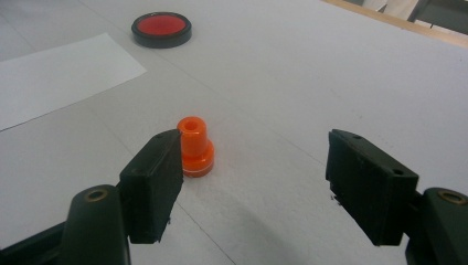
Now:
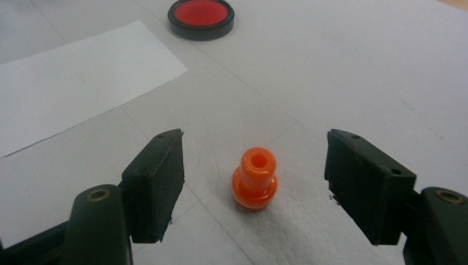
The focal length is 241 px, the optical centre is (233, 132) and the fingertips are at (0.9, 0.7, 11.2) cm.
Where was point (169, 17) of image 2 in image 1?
[133, 29]
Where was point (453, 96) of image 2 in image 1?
[375, 87]
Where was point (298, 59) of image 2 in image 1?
[246, 61]
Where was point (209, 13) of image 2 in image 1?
[168, 25]
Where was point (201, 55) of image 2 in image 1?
[160, 60]
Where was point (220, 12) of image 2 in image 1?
[178, 24]
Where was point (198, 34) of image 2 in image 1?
[158, 43]
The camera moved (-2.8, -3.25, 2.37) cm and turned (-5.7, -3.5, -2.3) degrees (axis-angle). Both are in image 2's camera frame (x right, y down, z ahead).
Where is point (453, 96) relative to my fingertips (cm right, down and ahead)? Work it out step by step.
In image 1: (375, 87)
Lens distortion: small
With the camera's turn undone = (375, 87) rotated by (5.7, 3.5, 2.3) degrees = (402, 66)
Disparity in x = 402 - 453 = -51 px
Pixels from centre = 402 - 233 = 169 px
Depth = (focal length * move right - pixels from centre * move ahead) / disparity = (241 * (-2.8) - 169 * 2.37) / (-51) = (-674.8 - 400.53) / (-51) = -1075.33 / (-51) = 21.1 cm
Right of the camera: about 19.4 cm
Down from the camera: about -3.2 cm
From the fingertips = (right, down, depth) - fingertips = (19.4, -3.2, 21.1) - (0.9, 0.7, 11.2) = (18.5, -3.9, 9.9) cm
Between the fingers? no
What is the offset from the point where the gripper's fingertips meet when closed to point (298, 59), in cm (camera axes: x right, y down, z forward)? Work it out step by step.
In image 1: (246, 61)
Lens distortion: small
With the camera's turn undone = (246, 61) rotated by (5.7, 3.5, 2.3) degrees = (265, 34)
Disparity in x = 265 - 298 = -33 px
Pixels from centre = 265 - 233 = 32 px
Depth = (focal length * move right - pixels from centre * move ahead) / disparity = (241 * (-2.8) - 32 * 2.37) / (-33) = (-674.8 - 75.84) / (-33) = -750.64 / (-33) = 22.7 cm
Right of the camera = (x - centre x) * depth / focal length = (298 - 233) * 22.7 / 241 = 6.1 cm
Down from the camera = (y - centre y) * depth / focal length = (59 - 132) * 22.7 / 241 = -6.9 cm
From the fingertips = (right, down, depth) - fingertips = (6.1, -6.9, 22.7) - (0.9, 0.7, 11.2) = (5.2, -7.6, 11.5) cm
Between the fingers? no
